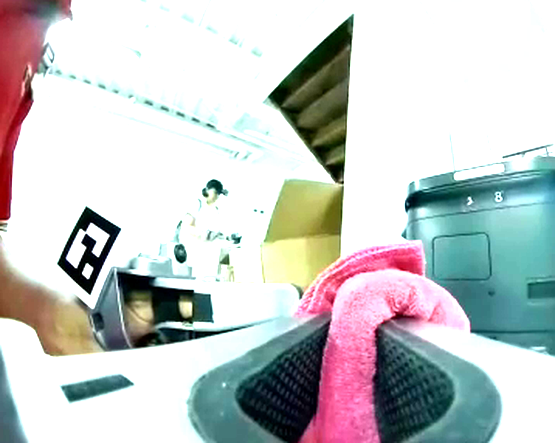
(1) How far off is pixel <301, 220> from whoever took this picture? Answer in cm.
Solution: roughly 93.0 centimetres
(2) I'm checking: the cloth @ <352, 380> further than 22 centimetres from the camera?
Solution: nope
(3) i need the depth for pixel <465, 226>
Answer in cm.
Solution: roughly 48.0 centimetres
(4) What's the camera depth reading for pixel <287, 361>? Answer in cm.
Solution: roughly 8.2 centimetres
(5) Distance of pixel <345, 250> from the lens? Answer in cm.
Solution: roughly 86.2 centimetres
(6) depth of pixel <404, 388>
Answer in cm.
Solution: roughly 7.4 centimetres
